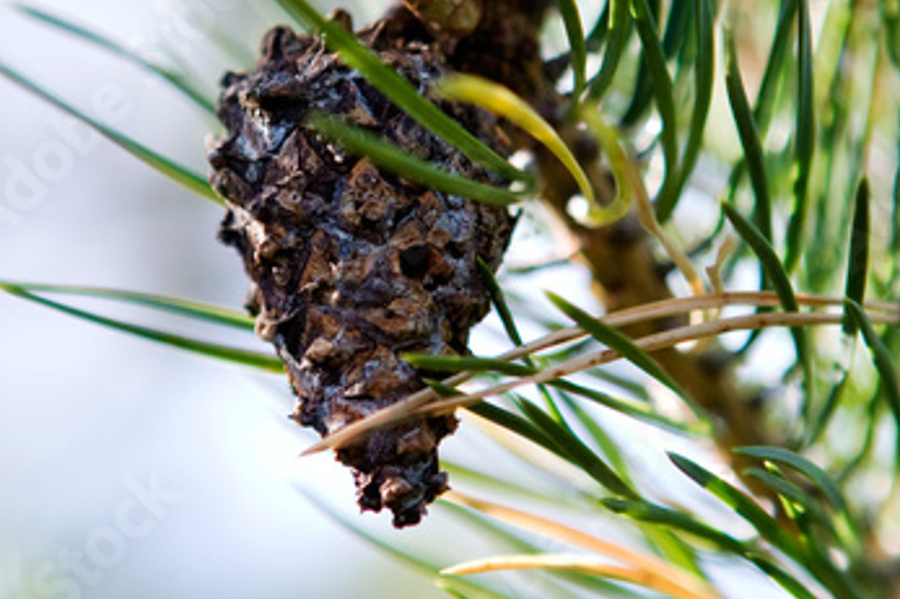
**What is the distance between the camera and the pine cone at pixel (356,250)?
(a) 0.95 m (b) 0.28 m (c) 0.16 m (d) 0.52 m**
c

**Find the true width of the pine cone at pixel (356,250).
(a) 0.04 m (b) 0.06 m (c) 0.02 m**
c

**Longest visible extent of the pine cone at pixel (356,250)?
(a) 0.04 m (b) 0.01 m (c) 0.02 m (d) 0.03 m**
a

